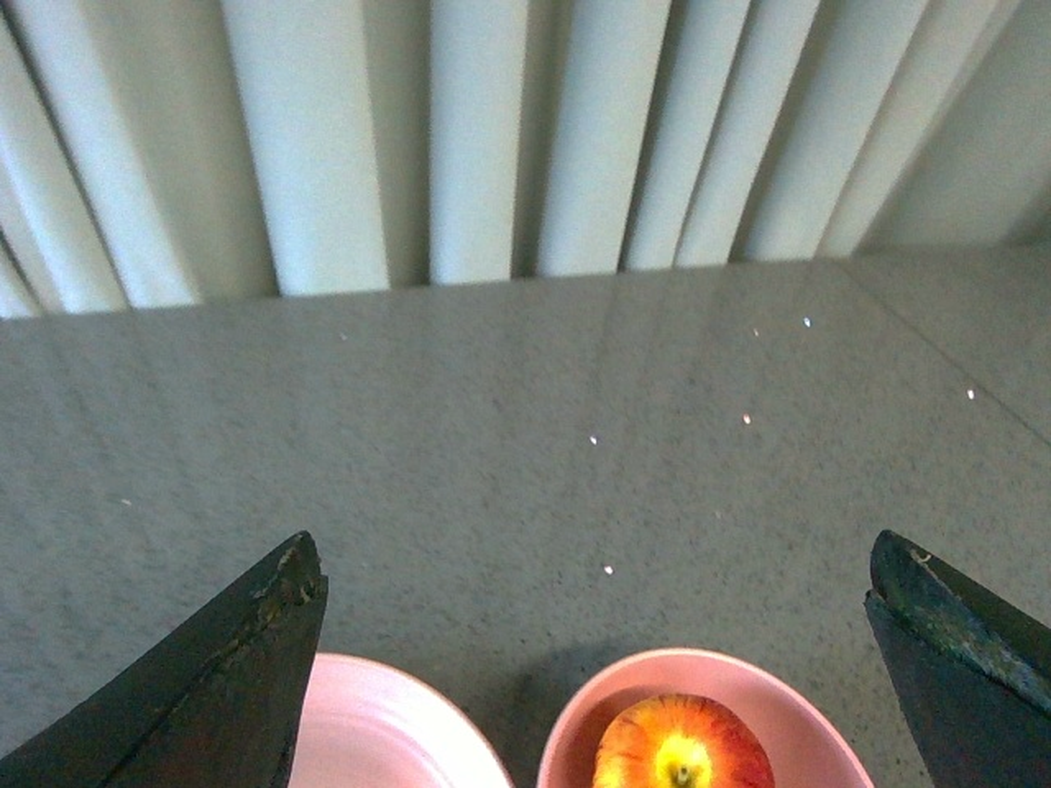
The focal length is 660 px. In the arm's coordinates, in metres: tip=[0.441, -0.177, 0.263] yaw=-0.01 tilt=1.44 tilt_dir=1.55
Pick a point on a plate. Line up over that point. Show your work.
Plate: pixel (386, 731)
Spot straight below the gripper: below the image
Error right in the image ≈ -0.042 m
Error up in the image ≈ 0.072 m
Image right, in the arm's axes = (cos(yaw), sin(yaw)) = (cos(-0.01), sin(-0.01)) = (1.000, -0.010)
Image up, in the arm's axes = (-sin(yaw), cos(yaw)) = (0.010, 1.000)
Move = error right * image right + error up * image up = -0.042 * (1.000, -0.010) + 0.072 * (0.010, 1.000) = (-0.041, 0.072) m
Goal = tip + move = (0.441, -0.177) + (-0.041, 0.072) = (0.400, -0.105) m
Distance to move = sqrt((-0.041)^2 + 0.072^2) = 0.083 m
Lined up before moving (within 0.02 m)? 0.083 >= 0.02, so no
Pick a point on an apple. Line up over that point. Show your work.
Apple: pixel (682, 749)
Spot straight below the gripper: below the image
Error right in the image ≈ 0.074 m
Error up in the image ≈ 0.051 m
Image right, in the arm's axes = (cos(yaw), sin(yaw)) = (cos(-0.01), sin(-0.01)) = (1.000, -0.010)
Image up, in the arm's axes = (-sin(yaw), cos(yaw)) = (0.010, 1.000)
Move = error right * image right + error up * image up = 0.074 * (1.000, -0.010) + 0.051 * (0.010, 1.000) = (0.075, 0.050) m
Goal = tip + move = (0.441, -0.177) + (0.075, 0.050) = (0.516, -0.127) m
Distance to move = sqrt(0.075^2 + 0.050^2) = 0.090 m
Lined up before moving (within 0.02 m)? 0.090 >= 0.02, so no
